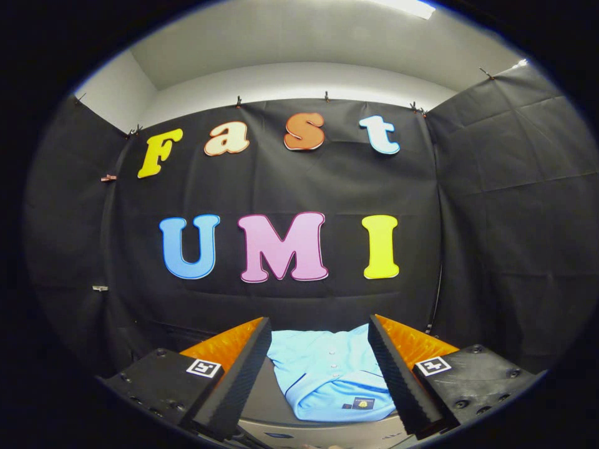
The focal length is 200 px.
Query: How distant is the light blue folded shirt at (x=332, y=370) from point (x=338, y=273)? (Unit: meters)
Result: ~0.544 m
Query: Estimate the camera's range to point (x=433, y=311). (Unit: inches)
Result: ~29.3 in
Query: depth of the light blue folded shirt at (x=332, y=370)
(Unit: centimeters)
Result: ~24.9 cm
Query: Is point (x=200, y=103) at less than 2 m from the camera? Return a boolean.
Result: true
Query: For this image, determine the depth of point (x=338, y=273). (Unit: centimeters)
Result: ~77.9 cm
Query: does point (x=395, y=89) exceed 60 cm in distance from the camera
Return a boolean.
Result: true
